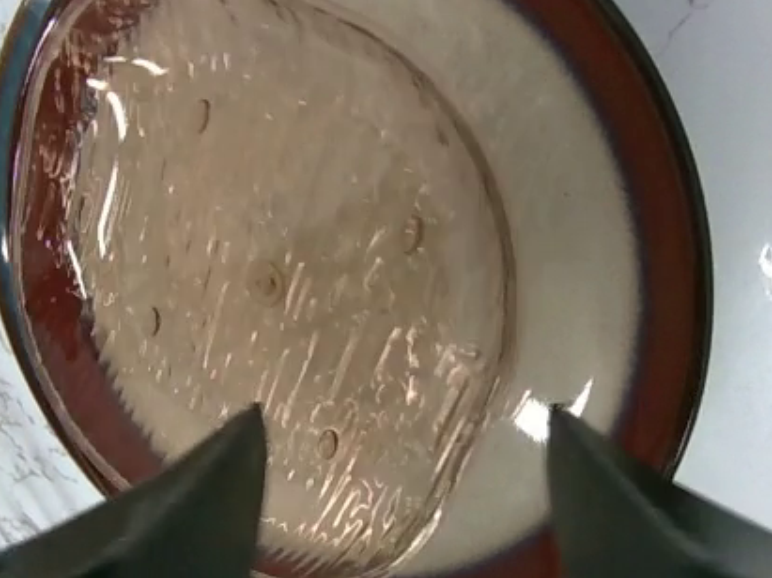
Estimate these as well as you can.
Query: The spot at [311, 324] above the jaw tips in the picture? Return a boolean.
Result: True.
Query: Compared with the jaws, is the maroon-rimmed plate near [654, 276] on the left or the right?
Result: For the maroon-rimmed plate near [654, 276], it's right.
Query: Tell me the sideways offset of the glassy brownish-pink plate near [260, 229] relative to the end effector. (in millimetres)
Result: Should be 40 millimetres to the left.
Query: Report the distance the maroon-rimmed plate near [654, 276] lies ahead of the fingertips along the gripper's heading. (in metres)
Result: Close to 0.027 metres.
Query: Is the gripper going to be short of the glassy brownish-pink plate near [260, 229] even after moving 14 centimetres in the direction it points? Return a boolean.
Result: False
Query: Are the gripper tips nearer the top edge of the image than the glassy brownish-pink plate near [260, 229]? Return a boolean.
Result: False.
